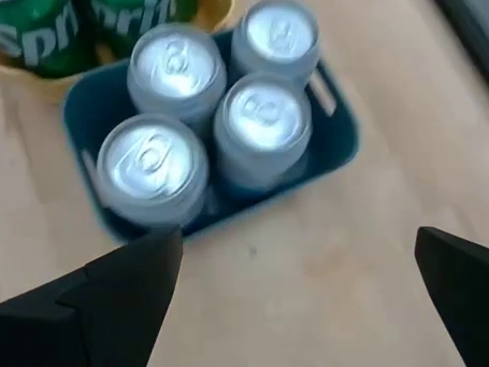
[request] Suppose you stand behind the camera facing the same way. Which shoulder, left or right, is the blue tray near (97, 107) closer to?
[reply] left
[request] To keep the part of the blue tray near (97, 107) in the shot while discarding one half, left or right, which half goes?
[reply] right
